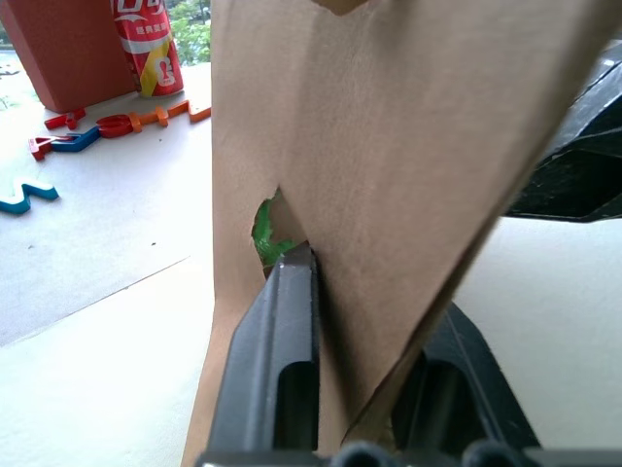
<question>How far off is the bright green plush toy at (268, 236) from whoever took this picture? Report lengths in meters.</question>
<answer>0.113 m.</answer>
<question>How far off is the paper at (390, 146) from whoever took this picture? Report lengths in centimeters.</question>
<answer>6.4 cm.</answer>
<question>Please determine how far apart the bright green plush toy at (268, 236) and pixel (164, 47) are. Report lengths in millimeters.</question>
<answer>382 mm.</answer>
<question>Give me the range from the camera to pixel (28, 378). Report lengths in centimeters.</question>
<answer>17.1 cm.</answer>
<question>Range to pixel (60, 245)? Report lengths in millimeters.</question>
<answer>237 mm.</answer>
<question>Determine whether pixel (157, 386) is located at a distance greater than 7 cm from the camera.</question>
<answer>Yes.</answer>
